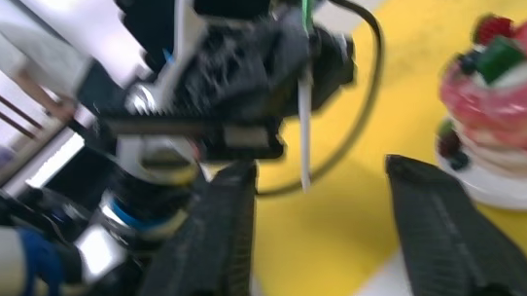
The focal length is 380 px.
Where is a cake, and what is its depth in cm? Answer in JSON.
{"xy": [520, 96], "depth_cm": 19.9}
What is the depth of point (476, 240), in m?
0.063
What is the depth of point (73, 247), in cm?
30.0
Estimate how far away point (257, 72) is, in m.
0.135
